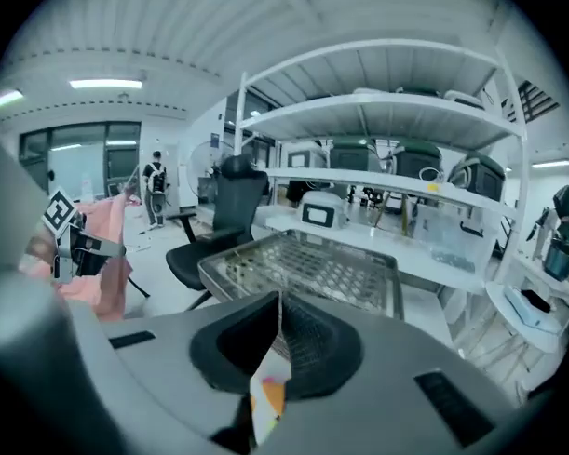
What's the camera's distance to point <259, 156>?
Approximately 550.8 centimeters.
What's the camera's distance to point <239, 195>?
Approximately 99.0 centimeters.
What's the camera's distance to point <300, 168>?
Approximately 81.3 centimeters.
What's the camera's distance to point <373, 136>?
Approximately 92.1 centimeters.
What's the camera's distance to point <314, 268>?
Approximately 52.5 centimeters.
